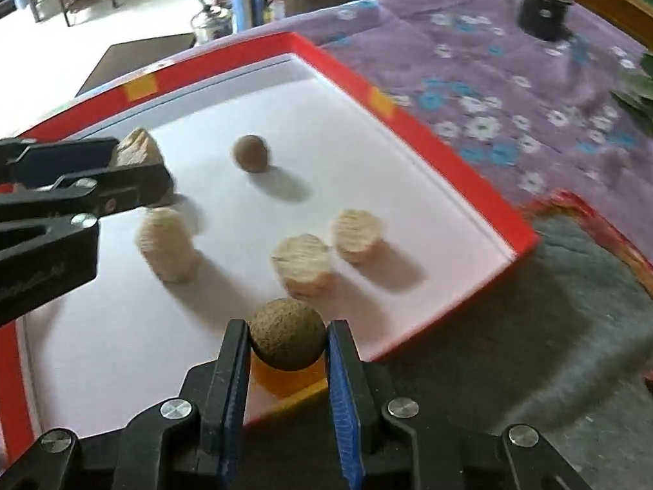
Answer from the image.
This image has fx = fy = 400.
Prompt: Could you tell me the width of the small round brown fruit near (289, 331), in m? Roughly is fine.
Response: Approx. 0.02m

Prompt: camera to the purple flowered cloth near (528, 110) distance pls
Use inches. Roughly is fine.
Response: Approx. 11in

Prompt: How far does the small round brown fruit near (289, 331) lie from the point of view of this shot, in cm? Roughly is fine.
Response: Approx. 11cm

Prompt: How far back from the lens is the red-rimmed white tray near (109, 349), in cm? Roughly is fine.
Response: Approx. 18cm

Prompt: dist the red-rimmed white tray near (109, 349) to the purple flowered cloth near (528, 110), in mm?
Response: Approx. 346mm

